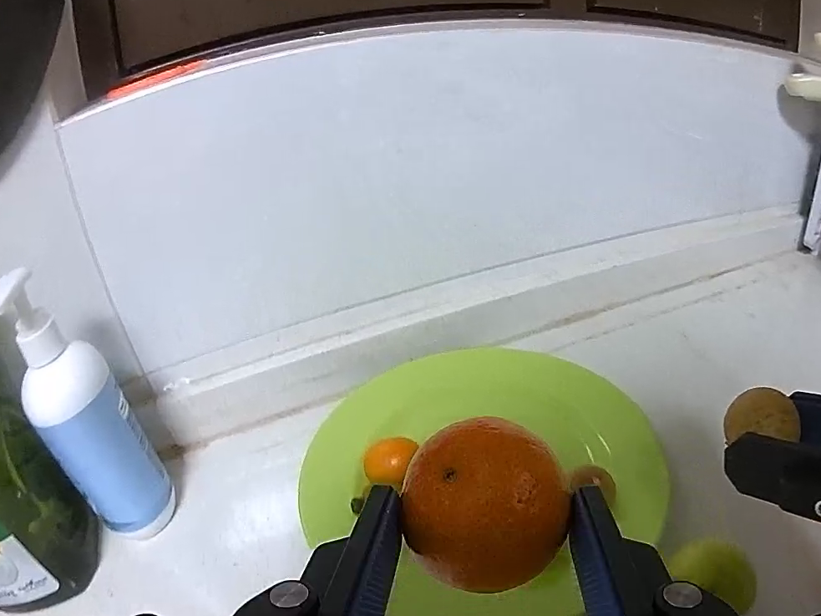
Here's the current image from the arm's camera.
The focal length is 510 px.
**If the lens is focused on the large orange seen at (483, 492), should I tell the photographer to turn the focus nearer or farther to sharpen the small orange seen at (390, 455)?**
farther

**If this photo were rotated 180 degrees, would the green plate seen at (562, 401) end up left of centre?**
yes

**A time-of-flight sensor at the camera times light round trips. Which gives the longer round trip: the large orange seen at (483, 492) or the small orange seen at (390, 455)?**
the small orange

